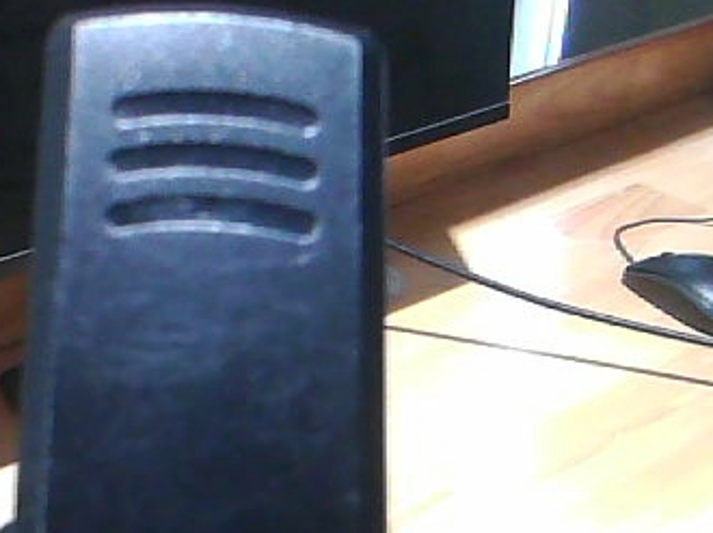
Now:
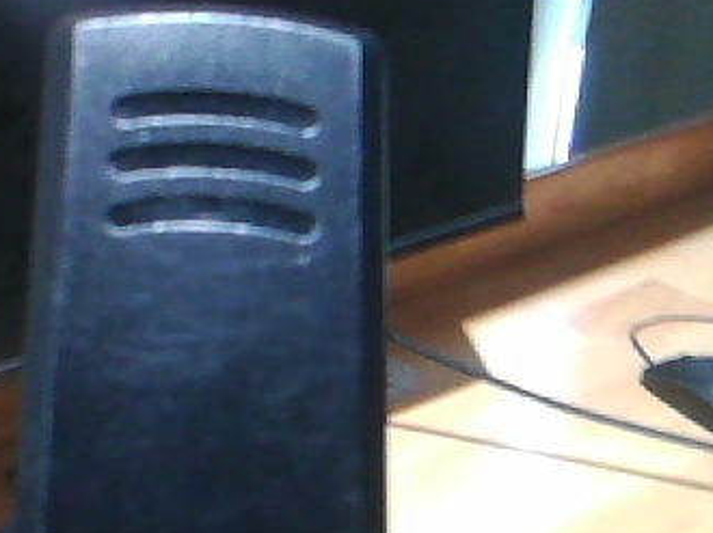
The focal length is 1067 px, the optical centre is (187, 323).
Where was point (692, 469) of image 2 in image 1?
[672, 361]
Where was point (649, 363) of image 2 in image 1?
[630, 262]
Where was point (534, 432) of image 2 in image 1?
[517, 330]
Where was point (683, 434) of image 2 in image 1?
[664, 329]
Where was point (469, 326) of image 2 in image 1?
[458, 231]
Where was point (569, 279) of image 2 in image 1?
[555, 183]
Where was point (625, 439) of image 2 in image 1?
[606, 335]
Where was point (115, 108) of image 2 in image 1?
moved
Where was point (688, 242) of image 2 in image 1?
[674, 146]
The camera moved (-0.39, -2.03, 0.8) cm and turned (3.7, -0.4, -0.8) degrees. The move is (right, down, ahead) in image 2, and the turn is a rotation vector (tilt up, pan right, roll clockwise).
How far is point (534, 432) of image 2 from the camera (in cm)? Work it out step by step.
Match in image 1: (517, 330)
Lens distortion: small
Without the rotation = (517, 330) rotated by (-3.7, 0.4, 0.8) degrees = (525, 404)
Disparity in y = 404 - 432 = -28 px
Pixels from centre = 404 - 323 = 81 px
Depth = (focal length * move down - pixels from centre * move ahead) / disparity = (1067 * (-2.03) - 81 * 0.8) / (-28) = (-2166.01 - 64.8) / (-28) = -2230.81 / (-28) = 79.7 cm
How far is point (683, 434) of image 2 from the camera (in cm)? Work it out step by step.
Match in image 1: (664, 329)
Lens distortion: small
Without the rotation = (664, 329) rotated by (-3.7, 0.4, 0.8) degrees = (674, 405)
Disparity in y = 405 - 434 = -29 px
Pixels from centre = 405 - 323 = 82 px
Depth = (focal length * move down - pixels from centre * move ahead) / disparity = (1067 * (-2.03) - 82 * 0.8) / (-29) = (-2166.01 - 65.6) / (-29) = -2231.61 / (-29) = 77.0 cm
